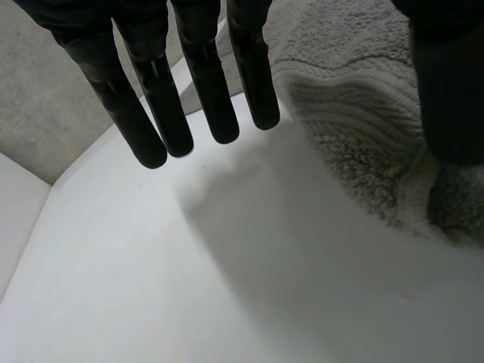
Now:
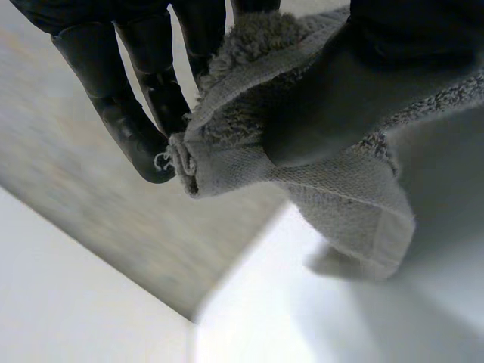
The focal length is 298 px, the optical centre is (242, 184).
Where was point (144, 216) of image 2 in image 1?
out of view
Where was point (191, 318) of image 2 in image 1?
[52, 184]
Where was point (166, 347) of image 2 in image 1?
[15, 196]
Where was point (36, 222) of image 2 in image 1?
out of view
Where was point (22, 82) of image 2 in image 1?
out of view
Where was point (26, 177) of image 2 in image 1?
out of view
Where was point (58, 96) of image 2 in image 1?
out of view
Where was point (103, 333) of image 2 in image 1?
out of view
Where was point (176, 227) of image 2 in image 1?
[34, 88]
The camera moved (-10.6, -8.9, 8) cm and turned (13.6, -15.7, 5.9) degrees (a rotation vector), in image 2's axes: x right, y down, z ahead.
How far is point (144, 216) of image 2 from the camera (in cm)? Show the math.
Same point in image 1: out of view, so can't triangulate
Depth by eye ≈ 59.3 cm
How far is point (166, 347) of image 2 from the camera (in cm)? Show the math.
Same point in image 1: (15, 196)
Lens distortion: small
Without the rotation = (15, 196) rotated by (-13.6, 15.7, -5.9) degrees = (123, 279)
Parallax in y = 279 - 347 = -68 px
Pixels from centre = 279 - 184 = 95 px
Depth = (focal length * move down - pixels from centre * move ahead) / parallax = (298 * (-8.9) - 95 * 8) / (-68) = (-2652.2 - 760) / (-68) = -3412.2 / (-68) = 50.2 cm
